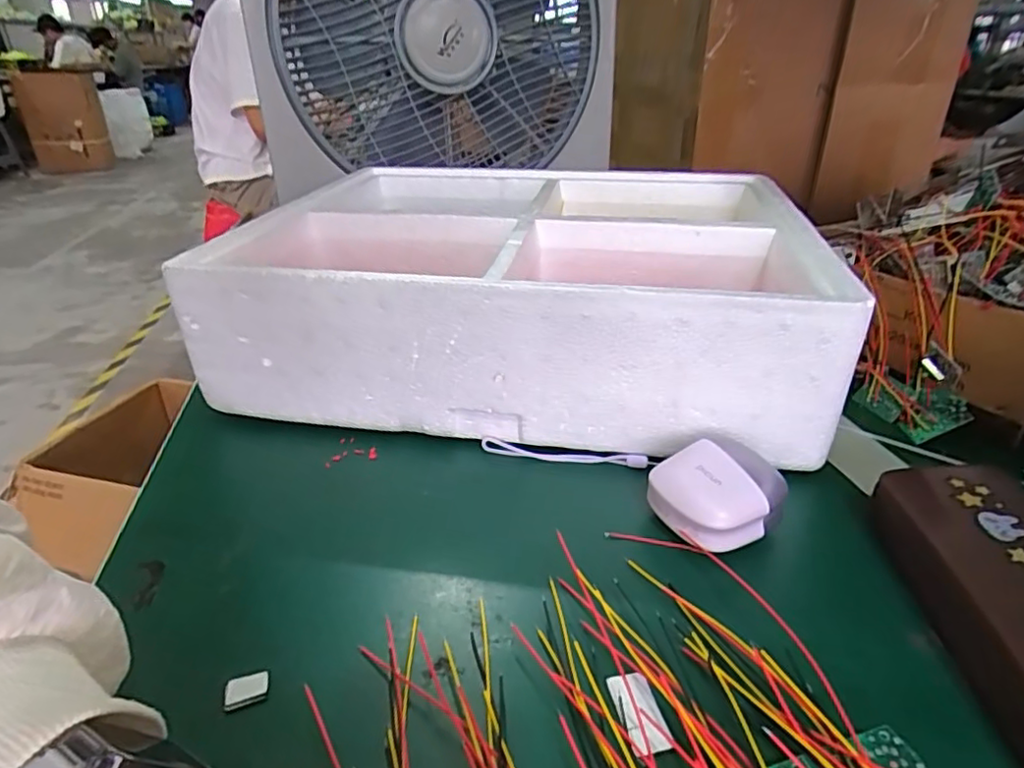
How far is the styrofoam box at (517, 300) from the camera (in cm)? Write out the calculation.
Endpoints: (165, 264), (868, 332)
Physical span ≈ 55.1 cm
Span in pixels = √((868 - 165)² + (332 - 264)²) = 706 px
Focal length ≈ 600 px
Depth = focal length · physical span / span in pixels = 600 · 55.1 / 706 = 46.8 cm
